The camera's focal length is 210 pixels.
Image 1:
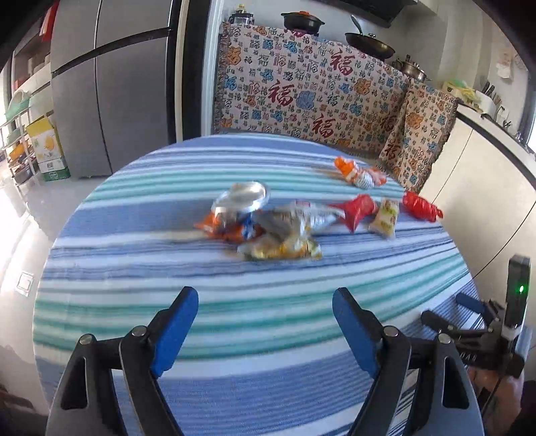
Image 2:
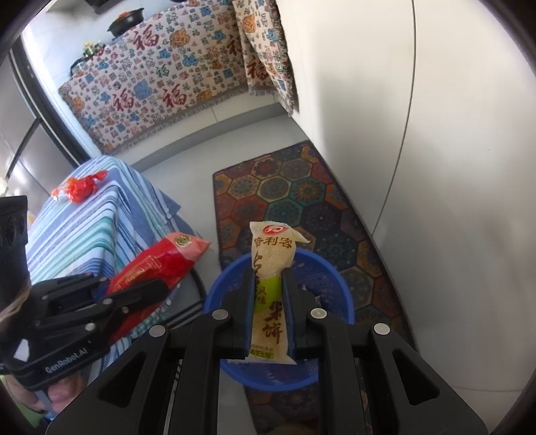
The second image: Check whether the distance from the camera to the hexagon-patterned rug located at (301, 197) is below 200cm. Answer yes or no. yes
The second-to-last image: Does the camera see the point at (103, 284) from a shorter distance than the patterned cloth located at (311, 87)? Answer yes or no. yes
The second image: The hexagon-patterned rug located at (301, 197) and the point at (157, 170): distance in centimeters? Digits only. 86.4
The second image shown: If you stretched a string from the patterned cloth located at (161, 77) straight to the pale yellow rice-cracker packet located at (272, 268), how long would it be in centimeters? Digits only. 101.7
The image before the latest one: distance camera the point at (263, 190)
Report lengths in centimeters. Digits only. 17.7
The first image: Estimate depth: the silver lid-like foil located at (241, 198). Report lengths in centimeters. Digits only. 16.8
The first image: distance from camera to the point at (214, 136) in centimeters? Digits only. 37.4
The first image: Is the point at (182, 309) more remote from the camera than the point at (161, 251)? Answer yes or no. no
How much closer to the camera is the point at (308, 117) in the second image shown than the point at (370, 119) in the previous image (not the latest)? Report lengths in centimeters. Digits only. 20.1
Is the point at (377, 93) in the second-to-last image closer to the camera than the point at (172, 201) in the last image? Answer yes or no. no
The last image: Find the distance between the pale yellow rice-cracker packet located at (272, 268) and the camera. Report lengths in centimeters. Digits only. 11.3
